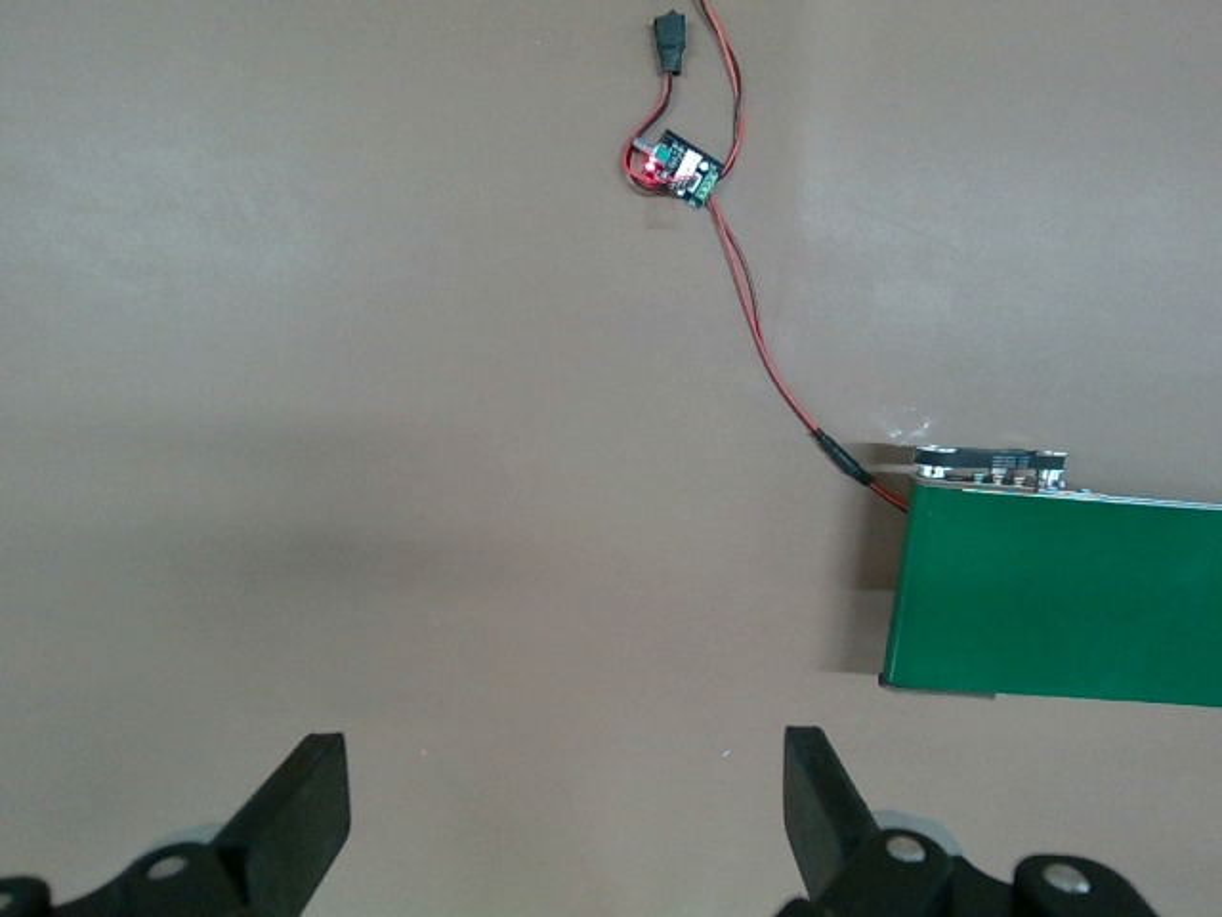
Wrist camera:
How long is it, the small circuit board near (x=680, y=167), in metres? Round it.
0.05 metres
